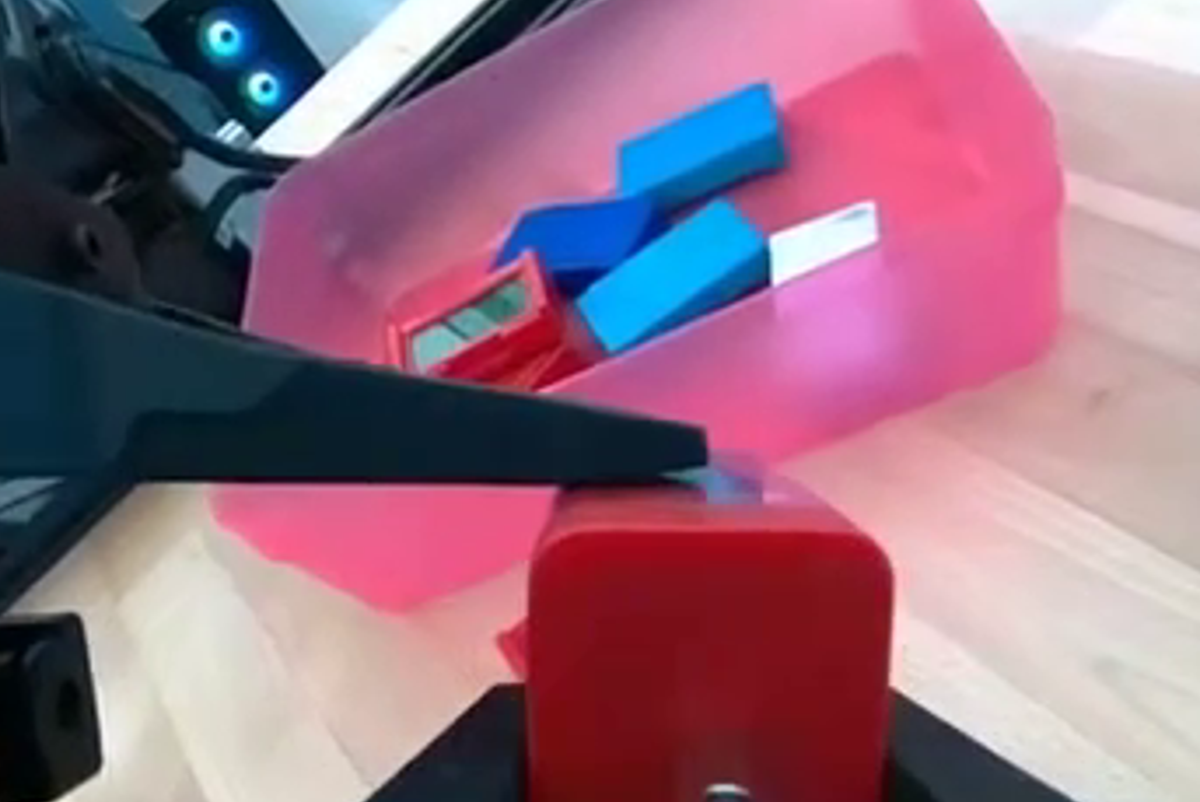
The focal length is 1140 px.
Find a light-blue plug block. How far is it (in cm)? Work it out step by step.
Location: (701, 267)
Edges: (586, 320), (761, 233)
Apparent span = sqrt((761 - 586)^2 + (320 - 233)^2) = 195 px
Actual span ≈ 6.3 cm
Depth = focal length * actual span / apparent span = 1140 * 6.3 / 195 = 36.8 cm
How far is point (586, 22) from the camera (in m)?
0.45
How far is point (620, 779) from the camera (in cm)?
8.7
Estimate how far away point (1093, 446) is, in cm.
29.3
